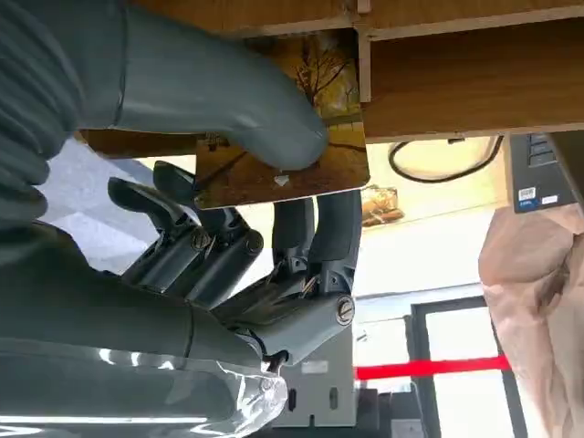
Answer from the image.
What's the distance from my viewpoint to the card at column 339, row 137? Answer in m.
0.122 m.
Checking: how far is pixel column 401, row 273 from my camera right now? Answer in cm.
265.7 cm.
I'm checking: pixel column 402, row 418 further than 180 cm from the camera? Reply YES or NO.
NO.
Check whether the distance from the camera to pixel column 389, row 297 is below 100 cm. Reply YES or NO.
NO.
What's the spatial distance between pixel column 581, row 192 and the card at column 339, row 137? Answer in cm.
10.0 cm.
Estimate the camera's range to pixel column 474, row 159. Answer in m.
0.368 m.
